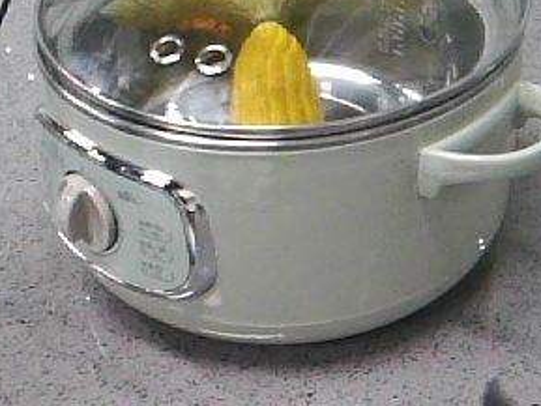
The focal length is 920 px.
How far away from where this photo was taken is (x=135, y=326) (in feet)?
1.570

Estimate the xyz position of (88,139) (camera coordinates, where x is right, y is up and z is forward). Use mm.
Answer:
(-80, 28, 403)

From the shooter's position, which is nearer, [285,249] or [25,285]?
[285,249]

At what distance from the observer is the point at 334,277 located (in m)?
0.410

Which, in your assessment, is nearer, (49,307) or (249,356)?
(249,356)

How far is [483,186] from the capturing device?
0.426m

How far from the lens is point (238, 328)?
0.430 metres

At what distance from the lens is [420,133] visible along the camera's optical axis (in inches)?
14.98

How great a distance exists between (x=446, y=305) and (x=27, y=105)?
1.105 feet

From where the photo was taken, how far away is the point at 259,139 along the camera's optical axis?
0.367 meters

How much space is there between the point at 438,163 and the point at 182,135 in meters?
0.105

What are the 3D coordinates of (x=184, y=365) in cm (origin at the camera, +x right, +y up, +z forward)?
(-4.3, -8.2, 45.7)

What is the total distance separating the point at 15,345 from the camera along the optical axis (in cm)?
47.1

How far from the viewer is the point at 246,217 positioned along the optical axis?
38.6 cm

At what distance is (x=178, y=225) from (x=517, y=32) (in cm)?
17.1

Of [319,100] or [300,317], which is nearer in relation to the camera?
[300,317]

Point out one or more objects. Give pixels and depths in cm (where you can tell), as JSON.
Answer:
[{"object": "yellow corn", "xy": [274, 75], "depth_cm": 49.4}, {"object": "glass lid", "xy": [409, 19]}, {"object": "pot", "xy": [317, 240], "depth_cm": 39.6}]

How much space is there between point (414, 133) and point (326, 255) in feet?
0.213
